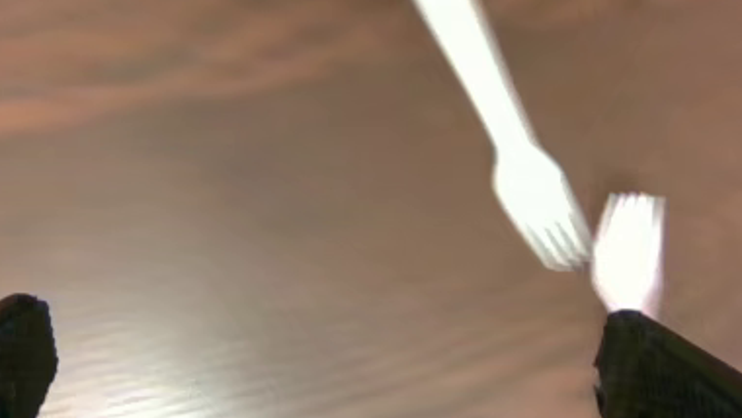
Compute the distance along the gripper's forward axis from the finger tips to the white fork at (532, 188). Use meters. 0.186 meters.
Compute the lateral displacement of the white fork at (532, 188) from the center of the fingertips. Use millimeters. 98 millimeters right.
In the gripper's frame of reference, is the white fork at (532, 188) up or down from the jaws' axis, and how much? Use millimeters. 81 millimeters down.
